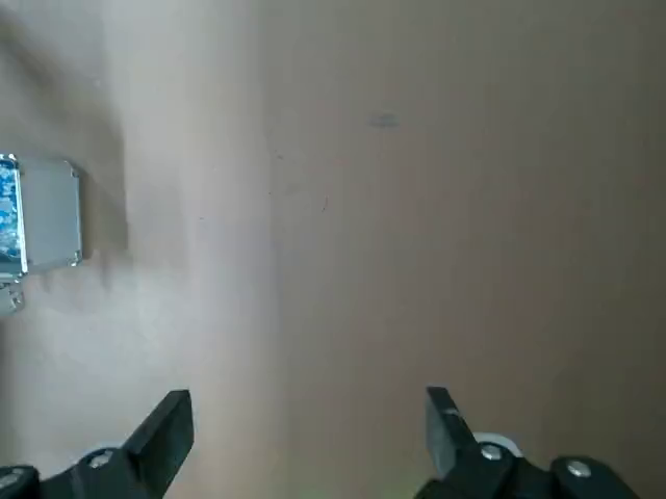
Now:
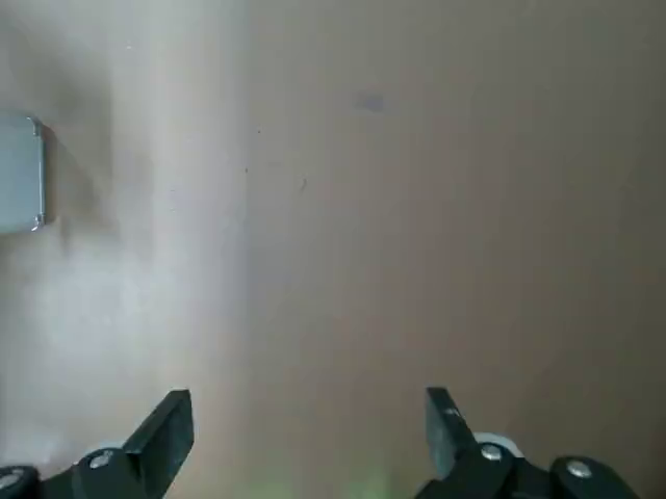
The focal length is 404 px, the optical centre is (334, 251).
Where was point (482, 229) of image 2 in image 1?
[497, 230]
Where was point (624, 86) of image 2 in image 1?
[622, 84]
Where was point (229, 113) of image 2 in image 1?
[249, 141]
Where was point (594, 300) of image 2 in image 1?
[614, 291]
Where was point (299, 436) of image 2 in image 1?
[336, 444]
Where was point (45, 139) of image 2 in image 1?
[80, 179]
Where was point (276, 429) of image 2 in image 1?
[314, 439]
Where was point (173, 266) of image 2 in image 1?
[205, 289]
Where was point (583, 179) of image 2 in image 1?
[591, 175]
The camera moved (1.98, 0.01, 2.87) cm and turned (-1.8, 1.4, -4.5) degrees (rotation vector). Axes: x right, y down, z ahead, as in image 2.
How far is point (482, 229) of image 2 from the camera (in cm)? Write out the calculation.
Same point in image 1: (497, 230)
Lens distortion: small
With the camera's turn undone = (497, 230) rotated by (1.8, -1.4, 4.5) degrees = (488, 230)
Shift in x = 488 - 482 = 6 px, too small to triangulate
Estimated depth ≈ 57.5 cm
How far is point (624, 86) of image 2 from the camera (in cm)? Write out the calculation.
Same point in image 1: (622, 84)
Lens distortion: small
With the camera's turn undone = (622, 84) rotated by (1.8, -1.4, 4.5) degrees = (623, 95)
Shift in y = 95 - 86 = 9 px, too small to triangulate
Estimated depth ≈ 53.2 cm
